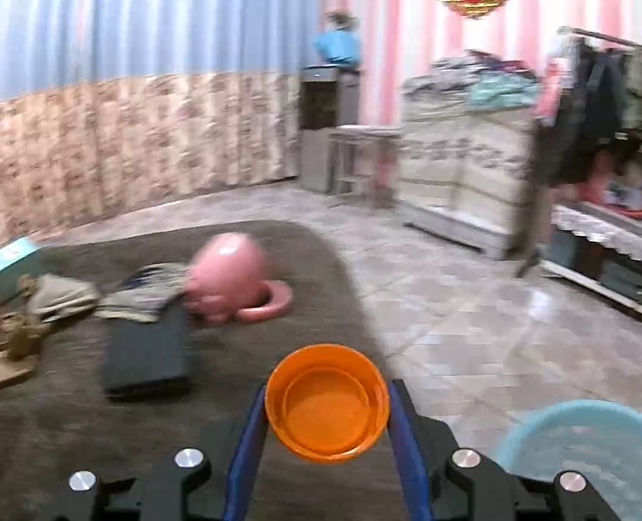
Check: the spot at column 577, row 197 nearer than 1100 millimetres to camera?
No
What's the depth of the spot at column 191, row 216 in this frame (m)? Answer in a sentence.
Along the camera's viewing axis, the spot at column 191, row 216 is 2.265 metres out.
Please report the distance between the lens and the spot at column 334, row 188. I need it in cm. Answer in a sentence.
The z-distance from the camera to the spot at column 334, row 188 is 280.9 centimetres.
